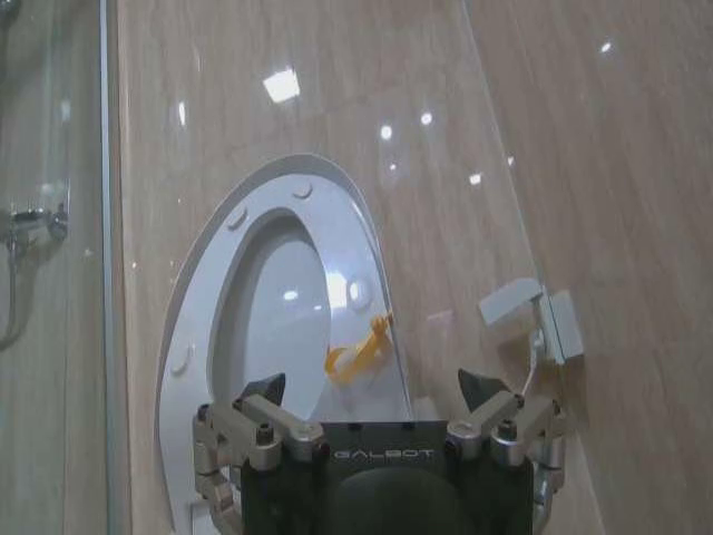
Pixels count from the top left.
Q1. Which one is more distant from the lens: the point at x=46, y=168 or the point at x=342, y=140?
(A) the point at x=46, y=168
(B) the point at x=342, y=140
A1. A

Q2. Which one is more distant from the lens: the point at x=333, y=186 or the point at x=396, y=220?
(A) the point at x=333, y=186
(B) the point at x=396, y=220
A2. B

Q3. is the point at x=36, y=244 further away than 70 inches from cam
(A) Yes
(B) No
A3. B

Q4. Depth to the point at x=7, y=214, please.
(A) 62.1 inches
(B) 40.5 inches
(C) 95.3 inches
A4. B

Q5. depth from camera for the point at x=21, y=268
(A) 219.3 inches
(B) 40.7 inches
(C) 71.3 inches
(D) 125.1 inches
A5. B

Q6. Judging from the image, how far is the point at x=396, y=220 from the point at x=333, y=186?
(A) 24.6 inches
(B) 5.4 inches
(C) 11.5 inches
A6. C

